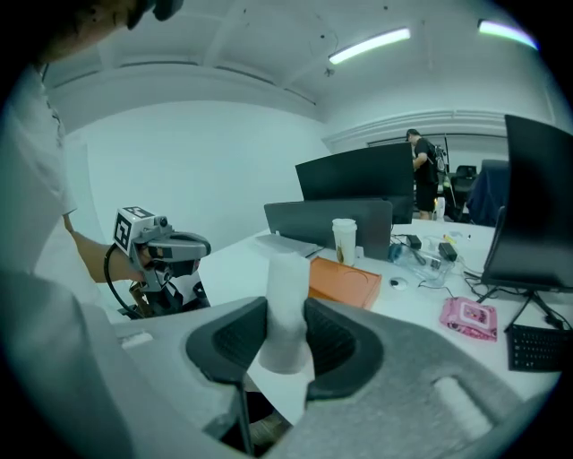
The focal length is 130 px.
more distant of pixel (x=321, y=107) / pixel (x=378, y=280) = pixel (x=321, y=107)
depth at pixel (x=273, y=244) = 815 mm
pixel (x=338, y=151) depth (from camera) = 3193 mm
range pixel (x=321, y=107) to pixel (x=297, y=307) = 4403 mm
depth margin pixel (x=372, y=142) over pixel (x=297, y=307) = 2574 mm
